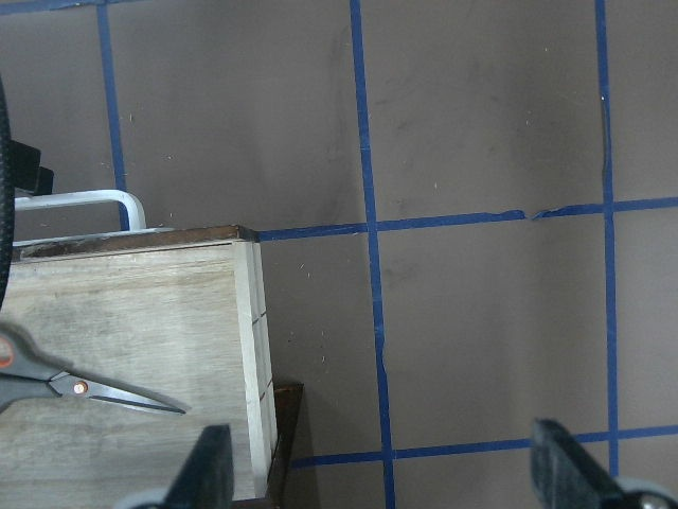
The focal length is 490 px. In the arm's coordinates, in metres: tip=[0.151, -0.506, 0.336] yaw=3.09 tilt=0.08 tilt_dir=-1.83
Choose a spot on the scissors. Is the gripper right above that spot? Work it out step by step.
Scissors: pixel (29, 375)
Where the gripper would land: (351, 303)
Gap right in the image ~ -0.246 m
Gap up in the image ~ -0.032 m
Image right, in the arm's axes = (cos(yaw), sin(yaw)) = (cos(3.09), sin(3.09)) = (-0.999, 0.052)
Image up, in the arm's axes = (-sin(yaw), cos(yaw)) = (-0.052, -0.999)
Move = gap right * image right + gap up * image up = -0.246 * (-0.999, 0.052) + (-0.032) * (-0.052, -0.999) = (0.247, 0.019) m
Target = tip + move = (0.151, -0.506) + (0.247, 0.019) = (0.398, -0.487) m
Length of the move = sqrt(0.247**2 + 0.019**2) = 0.248 m
Lined up (within 0.02 m)? 0.248 >= 0.02, so no
